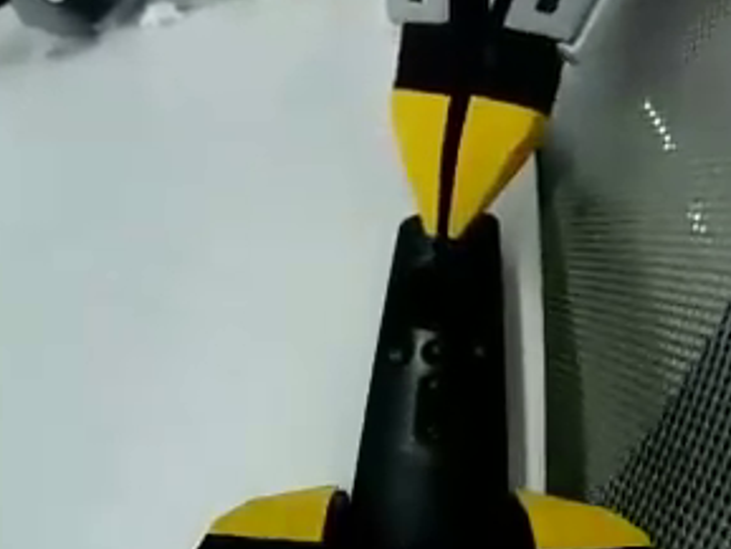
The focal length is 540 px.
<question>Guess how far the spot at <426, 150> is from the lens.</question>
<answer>Judging by eye, the spot at <426, 150> is 16.4 centimeters from the camera.</answer>
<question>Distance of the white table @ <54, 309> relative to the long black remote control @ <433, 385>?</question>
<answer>The real-world distance between the long black remote control @ <433, 385> and the white table @ <54, 309> is approximately 15.7 centimeters.</answer>
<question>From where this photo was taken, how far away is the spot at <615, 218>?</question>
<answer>The spot at <615, 218> appears at a camera distance of 19.2 centimeters.</answer>
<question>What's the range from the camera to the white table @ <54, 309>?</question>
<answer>Seen from the camera, the white table @ <54, 309> lies at a depth of 19.4 centimeters.</answer>
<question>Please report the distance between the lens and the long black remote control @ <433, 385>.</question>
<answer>The long black remote control @ <433, 385> has a depth from the camera of 13.9 centimeters.</answer>
